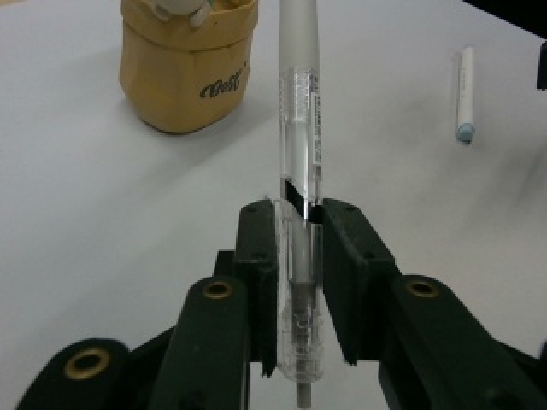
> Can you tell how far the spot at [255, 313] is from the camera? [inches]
2.9
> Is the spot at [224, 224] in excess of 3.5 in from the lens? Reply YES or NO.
YES.
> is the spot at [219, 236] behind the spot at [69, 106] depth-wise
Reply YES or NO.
NO.
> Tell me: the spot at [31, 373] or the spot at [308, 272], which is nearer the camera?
spot at [308, 272]
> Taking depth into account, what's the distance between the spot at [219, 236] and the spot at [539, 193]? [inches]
9.2
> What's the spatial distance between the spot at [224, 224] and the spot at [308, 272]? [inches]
4.9
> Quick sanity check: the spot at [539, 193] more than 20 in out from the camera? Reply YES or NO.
NO.
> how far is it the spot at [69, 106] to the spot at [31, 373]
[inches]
6.6
